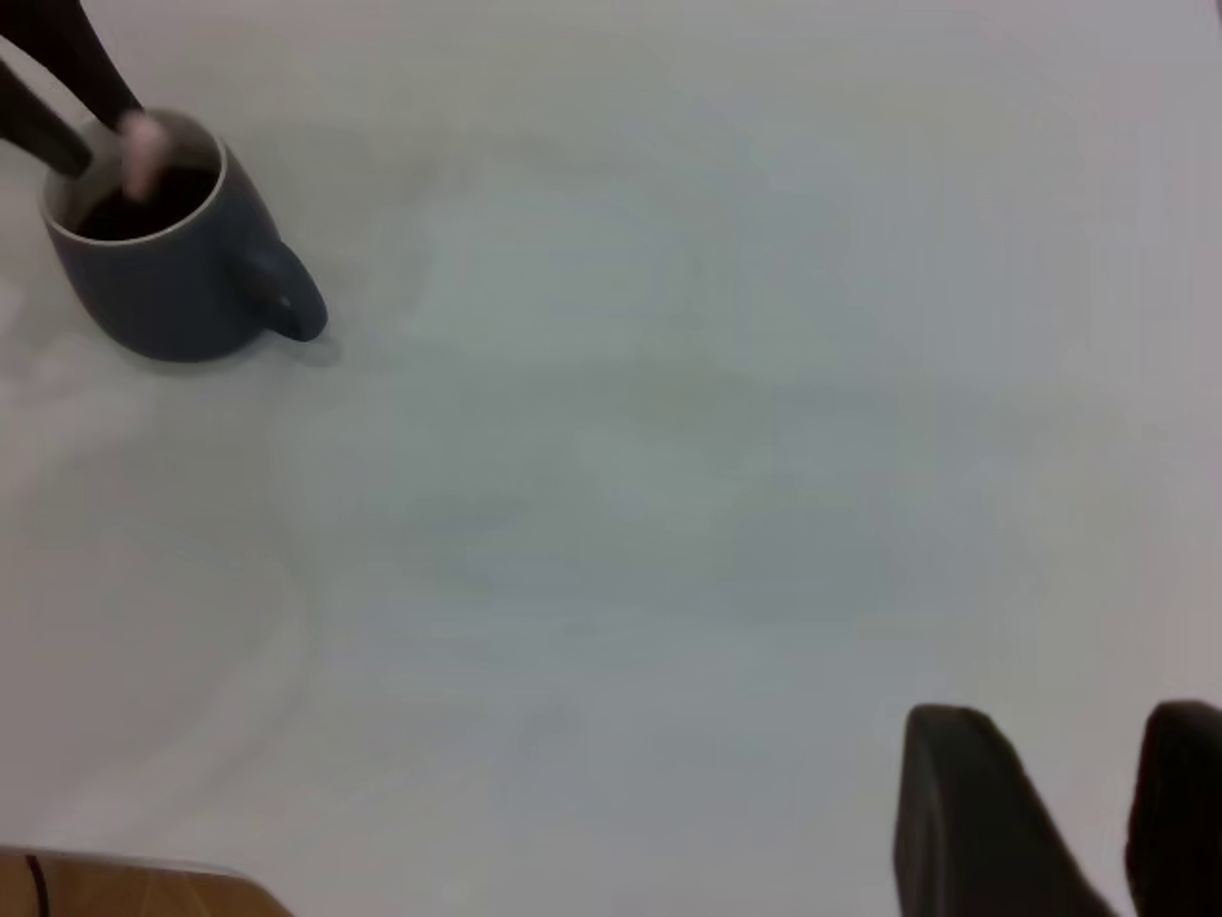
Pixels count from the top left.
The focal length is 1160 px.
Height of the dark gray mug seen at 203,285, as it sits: 0.093 m
